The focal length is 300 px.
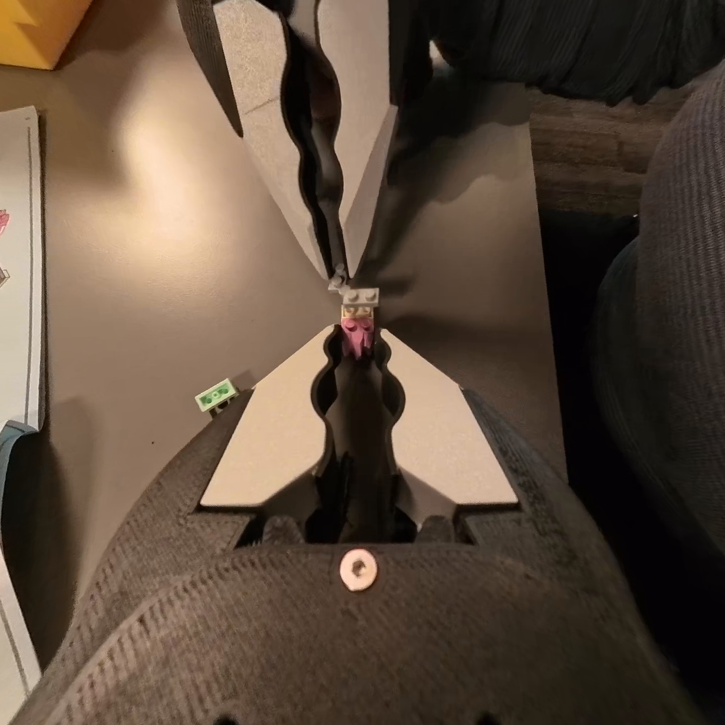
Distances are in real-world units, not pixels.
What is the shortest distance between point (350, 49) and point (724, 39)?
0.852 feet

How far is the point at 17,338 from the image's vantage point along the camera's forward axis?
0.472 feet

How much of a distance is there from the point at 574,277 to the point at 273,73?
0.978 feet

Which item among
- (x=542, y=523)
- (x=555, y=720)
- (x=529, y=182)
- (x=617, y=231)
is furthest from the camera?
(x=617, y=231)

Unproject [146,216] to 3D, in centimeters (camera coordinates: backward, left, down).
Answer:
(-16.9, 12.0, -8.1)

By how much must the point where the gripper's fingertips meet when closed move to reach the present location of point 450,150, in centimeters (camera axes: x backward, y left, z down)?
(-4.2, -5.6, -12.0)

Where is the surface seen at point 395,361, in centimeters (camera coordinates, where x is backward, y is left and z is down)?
(-10.9, -1.2, 0.0)

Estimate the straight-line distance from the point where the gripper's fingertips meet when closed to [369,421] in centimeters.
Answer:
4.4

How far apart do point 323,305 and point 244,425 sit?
0.297 ft

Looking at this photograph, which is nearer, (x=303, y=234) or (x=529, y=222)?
(x=303, y=234)

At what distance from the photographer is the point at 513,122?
0.20 m

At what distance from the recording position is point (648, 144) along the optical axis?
1.17 meters

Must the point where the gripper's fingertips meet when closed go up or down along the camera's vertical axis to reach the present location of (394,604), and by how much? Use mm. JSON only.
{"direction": "down", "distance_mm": 52}

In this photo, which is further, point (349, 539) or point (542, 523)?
point (349, 539)

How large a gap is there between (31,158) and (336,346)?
0.22 m

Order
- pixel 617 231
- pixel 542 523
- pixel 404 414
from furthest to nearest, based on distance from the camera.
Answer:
pixel 617 231, pixel 404 414, pixel 542 523

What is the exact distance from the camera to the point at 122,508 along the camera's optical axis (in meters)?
0.13

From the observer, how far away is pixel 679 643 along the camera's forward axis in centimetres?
22.2

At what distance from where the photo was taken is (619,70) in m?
0.20

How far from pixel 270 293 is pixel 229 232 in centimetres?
4.5

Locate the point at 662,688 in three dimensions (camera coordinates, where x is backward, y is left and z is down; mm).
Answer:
(-42, -41, 45)

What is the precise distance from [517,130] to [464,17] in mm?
70

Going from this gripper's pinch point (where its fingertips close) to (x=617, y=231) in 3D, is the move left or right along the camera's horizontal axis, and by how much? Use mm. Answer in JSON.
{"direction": "right", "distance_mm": 261}

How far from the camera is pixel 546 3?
0.17m

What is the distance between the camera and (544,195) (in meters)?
1.07

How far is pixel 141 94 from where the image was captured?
194 mm
